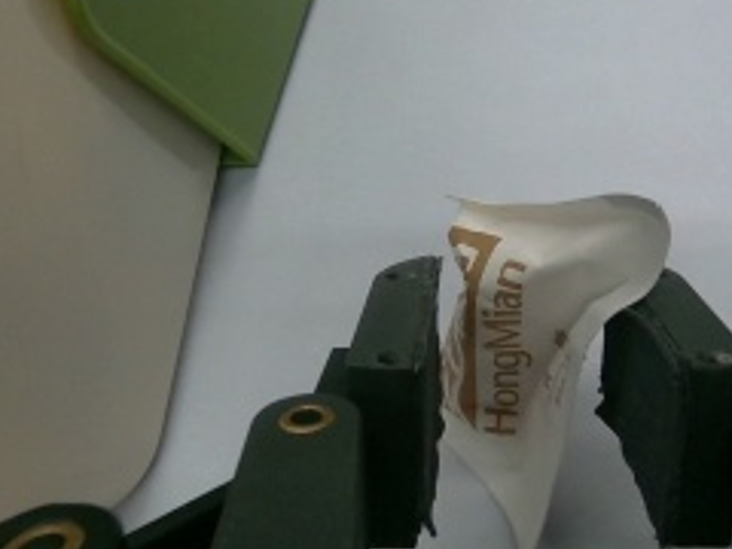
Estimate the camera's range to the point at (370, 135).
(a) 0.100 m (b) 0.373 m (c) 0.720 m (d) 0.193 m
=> d
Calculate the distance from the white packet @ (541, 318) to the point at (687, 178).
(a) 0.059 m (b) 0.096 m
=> b
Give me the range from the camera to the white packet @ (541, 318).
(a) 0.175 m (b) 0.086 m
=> b
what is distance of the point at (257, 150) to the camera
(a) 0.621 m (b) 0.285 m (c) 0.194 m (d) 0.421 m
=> c
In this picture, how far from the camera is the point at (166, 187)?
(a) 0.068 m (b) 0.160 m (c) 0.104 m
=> b
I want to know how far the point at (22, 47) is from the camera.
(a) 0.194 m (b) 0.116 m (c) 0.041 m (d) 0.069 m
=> b
